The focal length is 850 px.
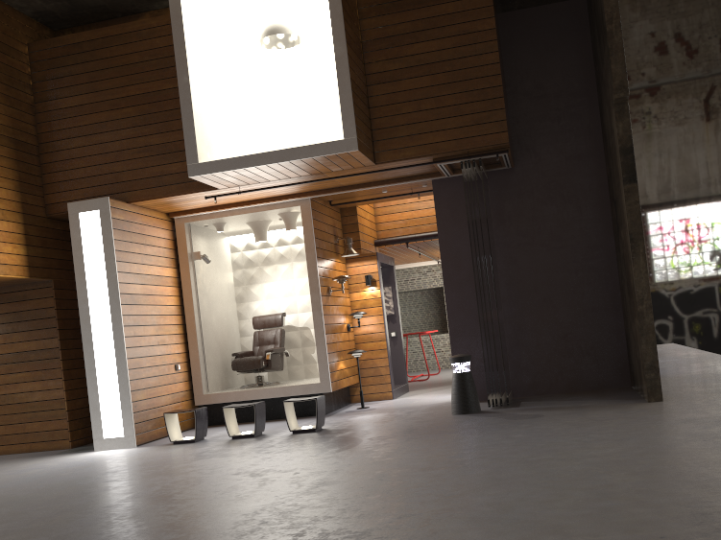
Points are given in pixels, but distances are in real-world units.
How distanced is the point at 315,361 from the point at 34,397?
4219mm

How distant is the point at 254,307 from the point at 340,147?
4.85 meters

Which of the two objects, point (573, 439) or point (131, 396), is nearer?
point (573, 439)

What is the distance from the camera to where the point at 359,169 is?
34.3 ft

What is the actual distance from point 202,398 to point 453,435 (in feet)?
16.7

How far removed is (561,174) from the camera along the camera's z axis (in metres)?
11.2

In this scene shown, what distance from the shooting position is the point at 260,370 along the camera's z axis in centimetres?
1295

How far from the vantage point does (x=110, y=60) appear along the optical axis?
438 inches

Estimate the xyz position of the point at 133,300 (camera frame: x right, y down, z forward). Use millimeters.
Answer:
(-2858, 391, 10761)

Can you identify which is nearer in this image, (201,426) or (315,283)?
(201,426)

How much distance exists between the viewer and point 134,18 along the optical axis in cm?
1186

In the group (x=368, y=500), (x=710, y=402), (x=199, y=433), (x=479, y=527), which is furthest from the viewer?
(x=199, y=433)

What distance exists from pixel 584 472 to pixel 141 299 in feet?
23.1

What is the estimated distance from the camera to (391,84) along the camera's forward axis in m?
10.3

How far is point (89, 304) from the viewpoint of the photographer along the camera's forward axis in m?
10.5

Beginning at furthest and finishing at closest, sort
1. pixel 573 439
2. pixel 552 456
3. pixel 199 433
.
pixel 199 433, pixel 573 439, pixel 552 456

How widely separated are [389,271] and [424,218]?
1096 mm

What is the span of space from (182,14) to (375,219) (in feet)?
18.7

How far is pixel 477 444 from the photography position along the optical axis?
23.7 feet

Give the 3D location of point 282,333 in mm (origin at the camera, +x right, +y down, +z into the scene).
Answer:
(-1191, 972, 13003)

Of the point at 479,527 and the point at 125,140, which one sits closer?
the point at 479,527

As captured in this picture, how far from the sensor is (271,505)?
5.51m

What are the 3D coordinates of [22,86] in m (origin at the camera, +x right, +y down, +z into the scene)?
(-4.34, -2.35, 11.17)
